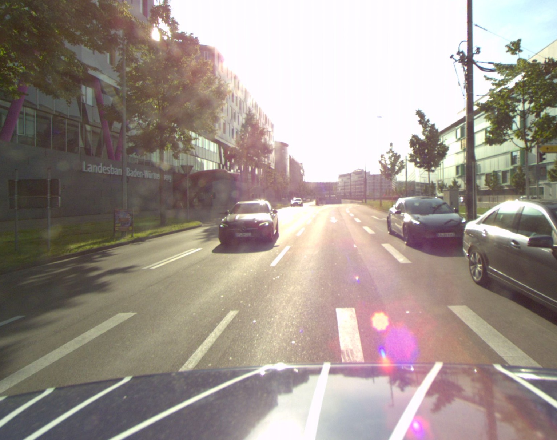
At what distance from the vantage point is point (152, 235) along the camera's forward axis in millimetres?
15748

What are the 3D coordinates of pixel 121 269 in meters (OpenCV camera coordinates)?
(-3.81, 1.21, 9.13)

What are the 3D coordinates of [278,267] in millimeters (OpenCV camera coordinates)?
(89, 1118, 8130)

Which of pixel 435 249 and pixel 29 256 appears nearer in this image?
pixel 435 249

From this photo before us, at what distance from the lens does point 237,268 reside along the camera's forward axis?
8360 millimetres

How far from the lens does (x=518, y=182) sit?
50.6 m

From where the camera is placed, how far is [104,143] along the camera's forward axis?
1266 inches

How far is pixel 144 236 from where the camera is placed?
1570 cm

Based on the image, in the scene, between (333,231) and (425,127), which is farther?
(425,127)

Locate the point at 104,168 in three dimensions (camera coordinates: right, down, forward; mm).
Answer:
(-14735, -4608, 31411)

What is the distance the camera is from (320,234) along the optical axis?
1460cm

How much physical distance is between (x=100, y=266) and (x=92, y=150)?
2641cm

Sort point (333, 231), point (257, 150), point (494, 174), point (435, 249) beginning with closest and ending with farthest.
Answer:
point (435, 249), point (333, 231), point (257, 150), point (494, 174)

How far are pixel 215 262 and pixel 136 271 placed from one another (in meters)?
1.82

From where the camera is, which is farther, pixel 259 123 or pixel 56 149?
pixel 259 123

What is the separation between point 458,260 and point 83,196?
29.4 m

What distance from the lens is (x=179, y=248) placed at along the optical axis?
40.6 feet

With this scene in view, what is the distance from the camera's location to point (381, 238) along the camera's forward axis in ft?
38.7

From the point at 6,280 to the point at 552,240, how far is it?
11168 mm

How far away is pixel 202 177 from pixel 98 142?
17050mm

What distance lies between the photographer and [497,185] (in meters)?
59.6

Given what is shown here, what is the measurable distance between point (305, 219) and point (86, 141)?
2185 centimetres

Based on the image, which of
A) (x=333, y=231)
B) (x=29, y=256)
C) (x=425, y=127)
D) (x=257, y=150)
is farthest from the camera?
(x=257, y=150)
